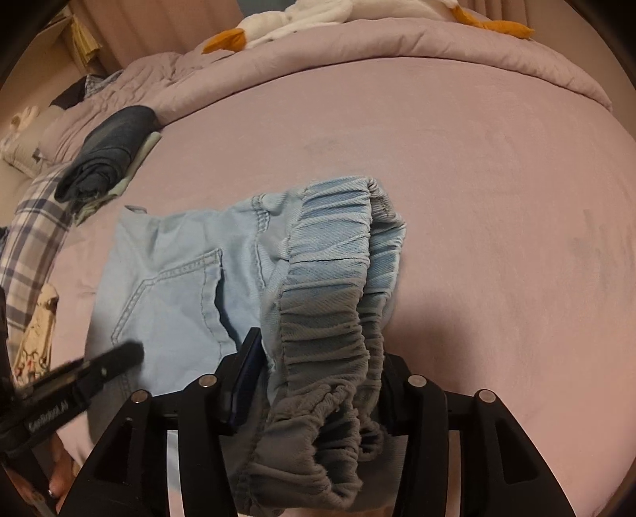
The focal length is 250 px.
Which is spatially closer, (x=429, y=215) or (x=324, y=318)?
(x=324, y=318)

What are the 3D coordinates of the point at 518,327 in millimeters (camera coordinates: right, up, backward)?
(112, -30, -102)

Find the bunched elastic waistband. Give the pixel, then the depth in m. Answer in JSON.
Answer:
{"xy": [338, 259], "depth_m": 0.081}

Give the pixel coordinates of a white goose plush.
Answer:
(318, 15)

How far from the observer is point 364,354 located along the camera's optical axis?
0.249 feet

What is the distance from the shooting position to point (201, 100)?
1.225ft

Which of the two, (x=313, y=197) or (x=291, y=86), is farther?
(x=291, y=86)

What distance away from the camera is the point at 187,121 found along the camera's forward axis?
1.249 feet

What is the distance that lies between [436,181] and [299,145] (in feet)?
0.45

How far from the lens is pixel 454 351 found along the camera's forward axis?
0.356 ft

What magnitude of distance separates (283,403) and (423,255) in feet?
0.37

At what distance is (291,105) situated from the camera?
276 millimetres

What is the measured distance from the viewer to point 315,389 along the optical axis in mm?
72

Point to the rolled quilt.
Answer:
(397, 47)

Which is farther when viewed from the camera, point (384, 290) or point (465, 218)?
point (465, 218)

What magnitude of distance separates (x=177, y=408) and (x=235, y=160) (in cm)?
24.6

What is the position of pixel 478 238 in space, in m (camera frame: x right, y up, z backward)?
(0.102, 0.023, -0.132)

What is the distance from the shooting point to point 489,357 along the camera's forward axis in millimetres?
101

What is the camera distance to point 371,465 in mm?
86

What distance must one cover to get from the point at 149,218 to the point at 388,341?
19.1cm
